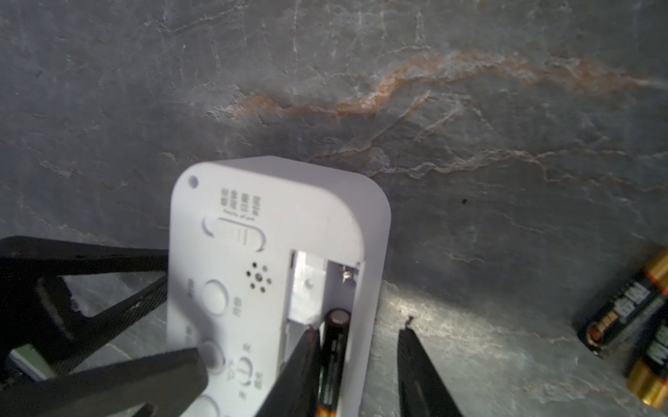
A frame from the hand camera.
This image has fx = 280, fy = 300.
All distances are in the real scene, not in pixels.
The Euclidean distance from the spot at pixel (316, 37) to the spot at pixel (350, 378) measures 0.13 meters.
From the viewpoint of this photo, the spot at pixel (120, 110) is 0.18 meters away.
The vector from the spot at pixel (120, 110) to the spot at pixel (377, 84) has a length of 0.16 meters.
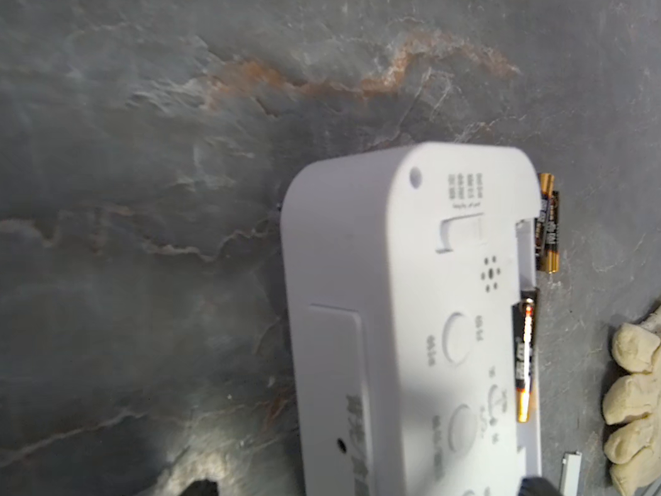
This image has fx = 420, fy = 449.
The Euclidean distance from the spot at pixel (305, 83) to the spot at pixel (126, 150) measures 0.06 meters.
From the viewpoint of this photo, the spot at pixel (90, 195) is 0.10 meters away.
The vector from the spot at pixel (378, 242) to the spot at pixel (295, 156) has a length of 0.05 meters.
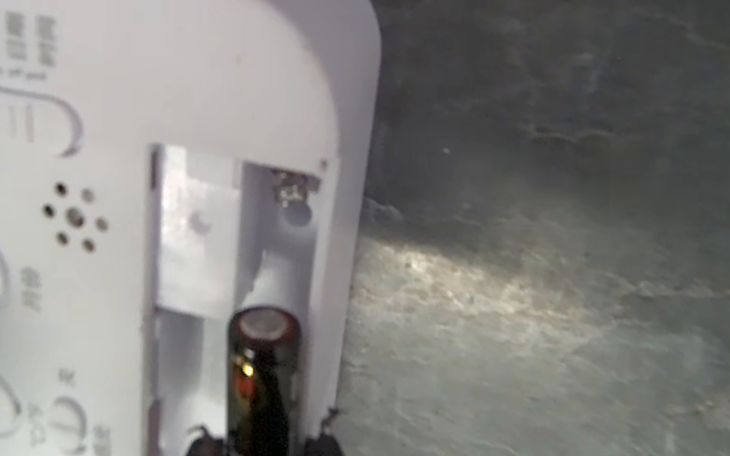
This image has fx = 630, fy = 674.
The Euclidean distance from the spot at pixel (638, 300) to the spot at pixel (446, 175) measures 0.04 meters.
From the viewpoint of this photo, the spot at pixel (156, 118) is 0.07 meters away.
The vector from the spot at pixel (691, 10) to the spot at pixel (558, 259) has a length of 0.05 meters.
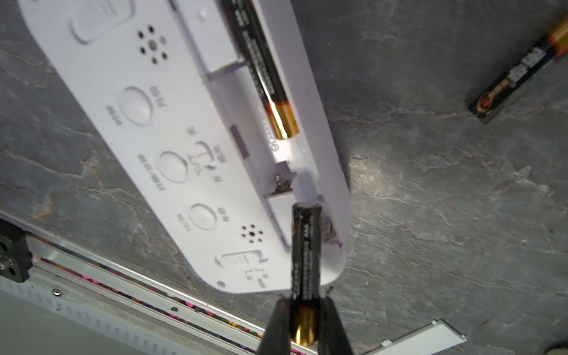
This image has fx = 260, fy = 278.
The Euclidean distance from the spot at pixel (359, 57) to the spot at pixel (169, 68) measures 0.07 meters.
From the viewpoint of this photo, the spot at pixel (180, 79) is 0.08 meters away.
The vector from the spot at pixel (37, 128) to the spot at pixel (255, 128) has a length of 0.17 meters.
